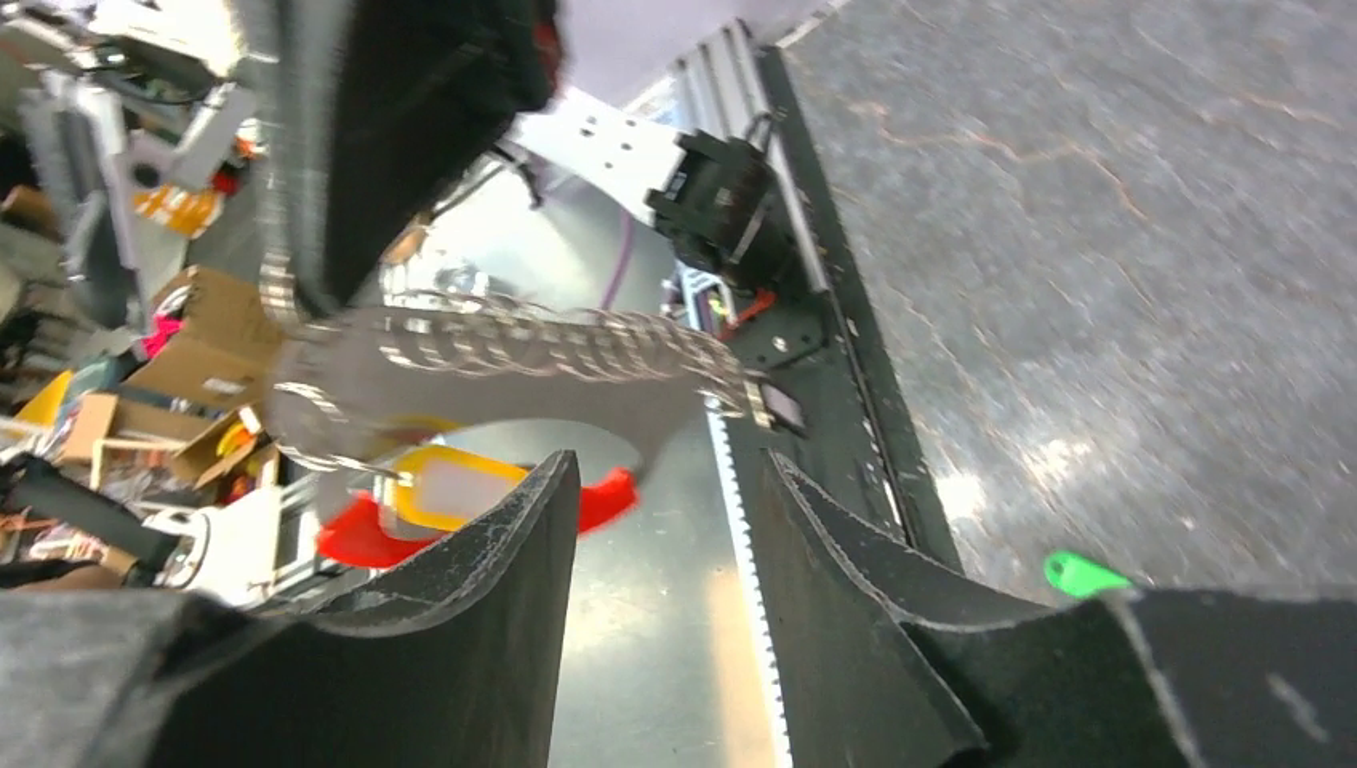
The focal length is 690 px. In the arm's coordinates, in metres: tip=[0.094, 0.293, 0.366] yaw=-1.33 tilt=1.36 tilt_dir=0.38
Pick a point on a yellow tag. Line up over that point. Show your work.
Yellow tag: pixel (460, 484)
Spot straight below the gripper: (990, 614)
Error right in the picture ≈ -0.070 m
Error up in the picture ≈ 0.008 m
Picture right, in the arm's axes = (cos(yaw), sin(yaw)) = (cos(-1.33), sin(-1.33)) = (0.238, -0.971)
Picture up, in the arm's axes = (-sin(yaw), cos(yaw)) = (0.971, 0.238)
Move = error right * picture right + error up * picture up = -0.070 * (0.238, -0.971) + 0.008 * (0.971, 0.238) = (-0.009, 0.070) m
Target = tip + move = (0.094, 0.293) + (-0.009, 0.070) = (0.085, 0.363) m
Length of the move = sqrt((-0.009)^2 + 0.070^2) = 0.071 m
Lined up before moving (within 0.02 m)? 0.071 >= 0.02, so no
